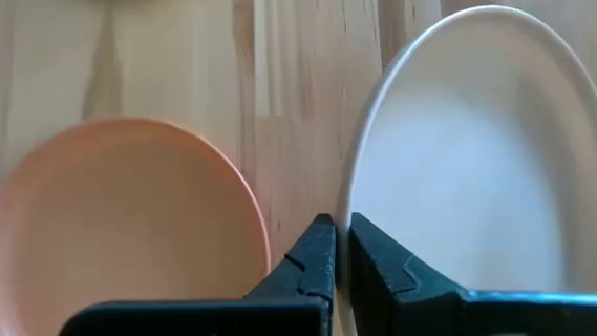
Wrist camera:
I'm wondering how far the surface at (108,232) is from the surface at (228,151). Answer: 96 mm
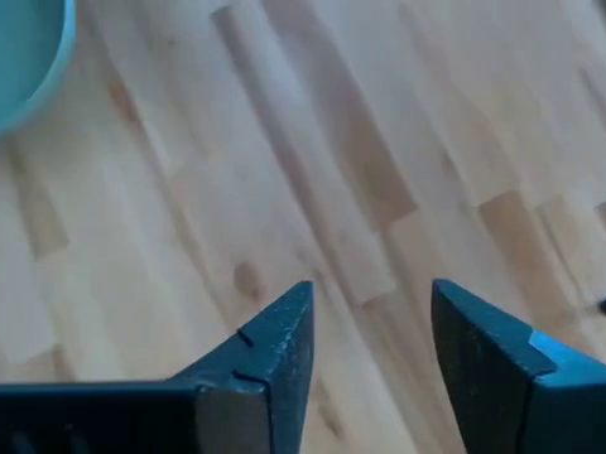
I'm wondering how far the surface at (240,33) is from the surface at (407,363). Answer: 310 mm
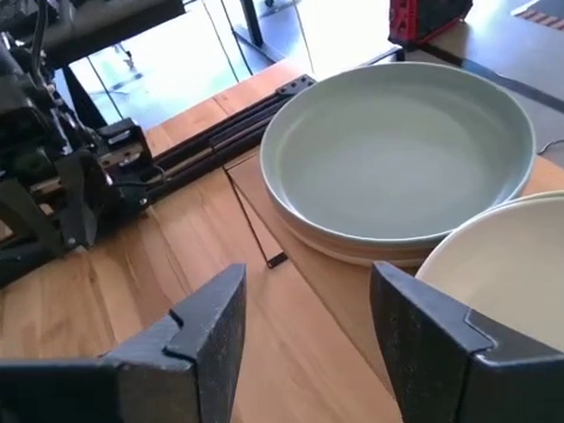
I'm wondering how far the surface at (503,121) is from the surface at (231,213). Answer: 336 mm
